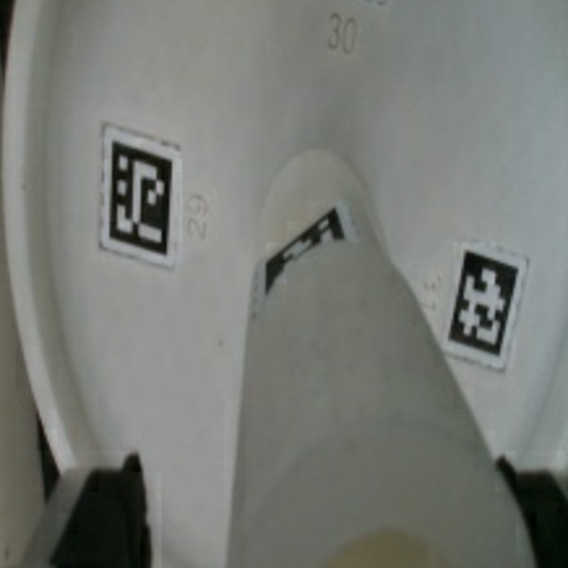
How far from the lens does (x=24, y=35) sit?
0.404 feet

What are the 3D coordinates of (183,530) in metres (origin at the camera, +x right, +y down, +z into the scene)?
(-0.041, 0.056, 0.169)

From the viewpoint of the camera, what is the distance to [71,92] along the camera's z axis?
138mm

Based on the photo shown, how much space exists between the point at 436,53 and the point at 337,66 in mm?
32

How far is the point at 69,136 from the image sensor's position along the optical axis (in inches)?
5.54

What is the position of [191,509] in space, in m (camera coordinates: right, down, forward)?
(-0.037, 0.051, 0.168)

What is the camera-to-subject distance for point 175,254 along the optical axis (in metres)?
0.15

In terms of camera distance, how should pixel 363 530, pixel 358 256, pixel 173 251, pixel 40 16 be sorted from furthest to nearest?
pixel 173 251 > pixel 40 16 > pixel 358 256 > pixel 363 530

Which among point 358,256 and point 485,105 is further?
point 485,105

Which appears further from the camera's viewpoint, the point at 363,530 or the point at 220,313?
the point at 220,313

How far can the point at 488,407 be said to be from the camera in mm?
157

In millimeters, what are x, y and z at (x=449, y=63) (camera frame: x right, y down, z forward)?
(54, -41, 134)

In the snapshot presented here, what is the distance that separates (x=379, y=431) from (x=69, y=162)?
0.430 feet

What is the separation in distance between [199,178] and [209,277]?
2.1 cm

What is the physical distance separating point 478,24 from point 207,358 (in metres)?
0.11

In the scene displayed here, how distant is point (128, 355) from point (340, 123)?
91 mm

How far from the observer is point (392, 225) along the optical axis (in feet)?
0.47

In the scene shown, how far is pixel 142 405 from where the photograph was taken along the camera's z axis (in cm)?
15.9

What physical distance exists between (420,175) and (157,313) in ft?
0.32

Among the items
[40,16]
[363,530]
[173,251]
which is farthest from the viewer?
[173,251]

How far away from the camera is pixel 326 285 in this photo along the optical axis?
0.236 feet

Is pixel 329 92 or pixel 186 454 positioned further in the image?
pixel 186 454

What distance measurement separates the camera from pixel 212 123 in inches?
5.49
